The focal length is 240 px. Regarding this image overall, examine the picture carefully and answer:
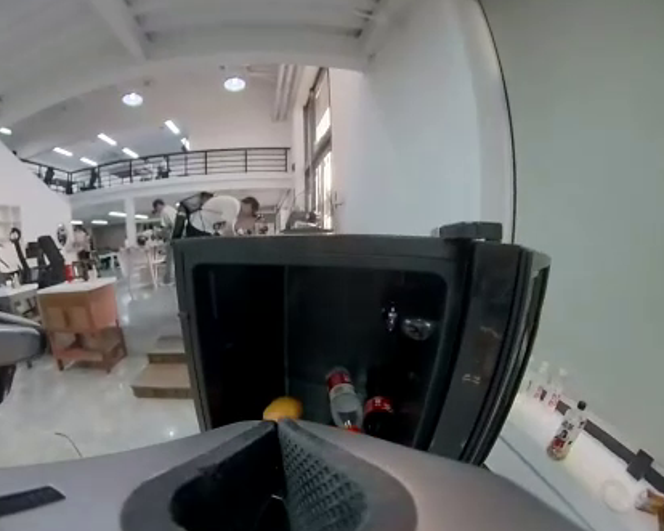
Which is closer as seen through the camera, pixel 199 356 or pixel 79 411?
pixel 199 356

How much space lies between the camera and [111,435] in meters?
0.89

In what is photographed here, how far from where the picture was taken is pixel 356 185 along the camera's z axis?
8.945 ft

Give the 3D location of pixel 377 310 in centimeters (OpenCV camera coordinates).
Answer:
(11.1, 10.6, 58.4)

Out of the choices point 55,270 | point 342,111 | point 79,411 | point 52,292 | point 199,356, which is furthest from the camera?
point 342,111

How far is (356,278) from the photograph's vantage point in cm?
58.8

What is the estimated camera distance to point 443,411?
0.23 metres

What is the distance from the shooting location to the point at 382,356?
23.25 inches

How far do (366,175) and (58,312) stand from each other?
125.21 inches

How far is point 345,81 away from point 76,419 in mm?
4327

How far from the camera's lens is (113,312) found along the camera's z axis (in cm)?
165.2

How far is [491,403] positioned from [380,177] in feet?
7.25

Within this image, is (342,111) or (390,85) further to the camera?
(342,111)

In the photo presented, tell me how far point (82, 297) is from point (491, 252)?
7.860 feet

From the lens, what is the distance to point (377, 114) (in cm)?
213.3

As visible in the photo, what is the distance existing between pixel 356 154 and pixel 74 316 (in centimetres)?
320.9

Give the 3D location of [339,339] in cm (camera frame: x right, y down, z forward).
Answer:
(2.2, 18.8, 61.0)

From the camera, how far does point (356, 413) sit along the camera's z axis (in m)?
0.46

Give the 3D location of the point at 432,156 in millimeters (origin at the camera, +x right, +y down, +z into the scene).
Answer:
(646, -688, 1505)

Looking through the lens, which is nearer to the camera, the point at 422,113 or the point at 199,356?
the point at 199,356

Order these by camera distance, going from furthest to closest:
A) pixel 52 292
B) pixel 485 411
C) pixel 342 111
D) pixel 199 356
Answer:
pixel 342 111, pixel 52 292, pixel 199 356, pixel 485 411

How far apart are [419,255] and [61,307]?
2.53 meters

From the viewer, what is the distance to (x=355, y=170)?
9.055 ft
